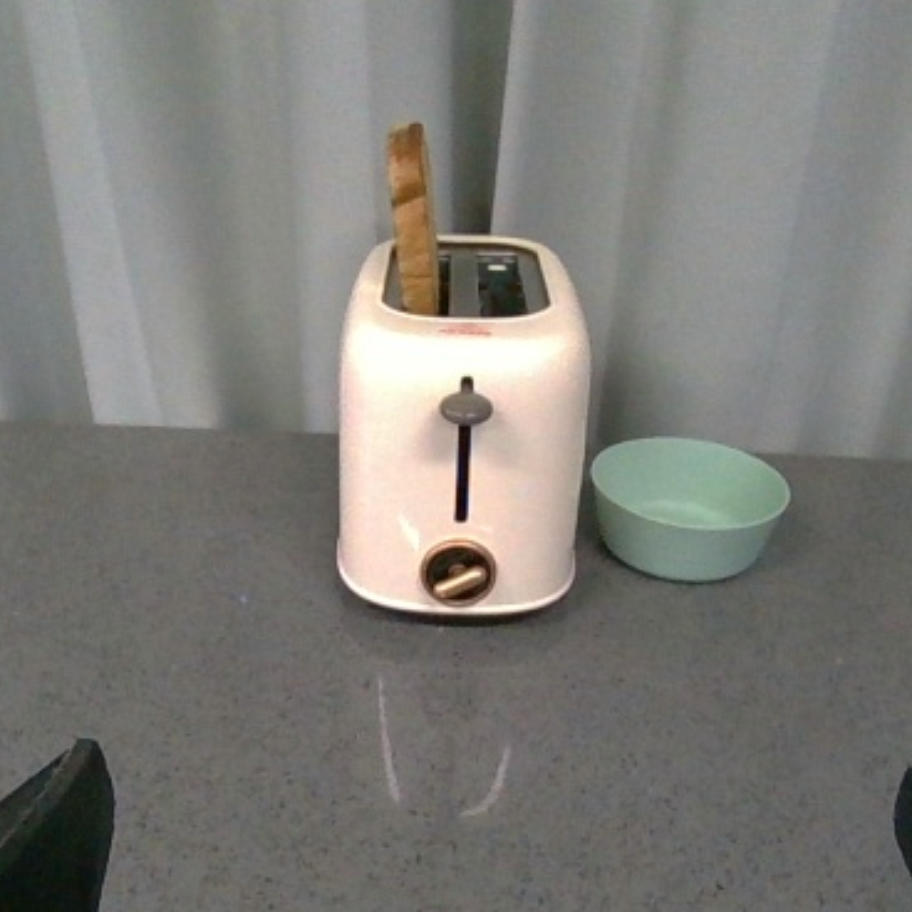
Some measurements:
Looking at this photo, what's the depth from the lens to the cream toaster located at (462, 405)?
~45.8 cm.

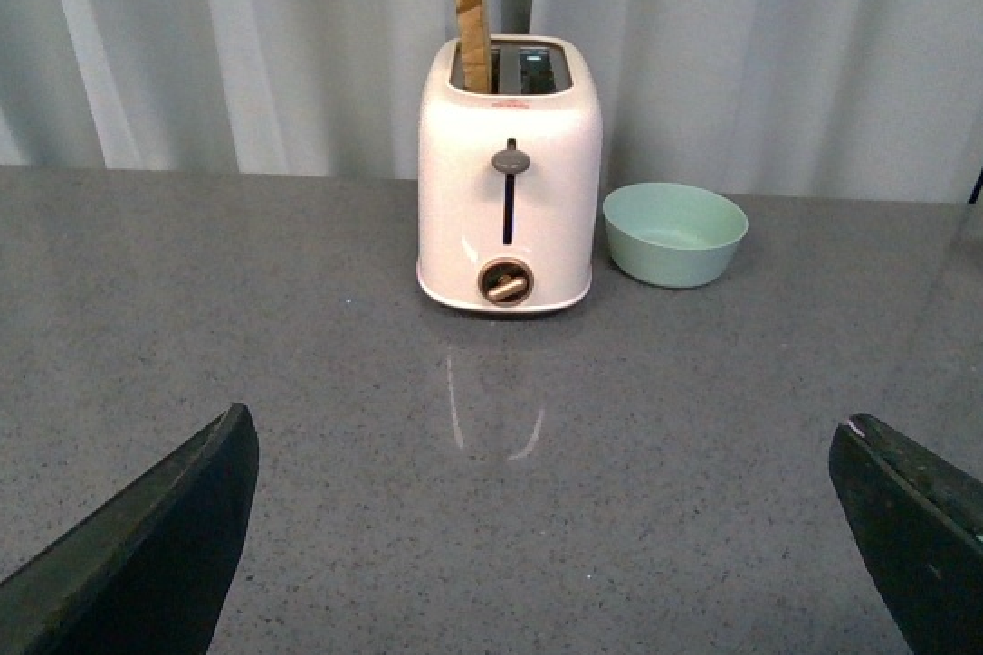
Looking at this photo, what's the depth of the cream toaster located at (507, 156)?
~45.2 cm.

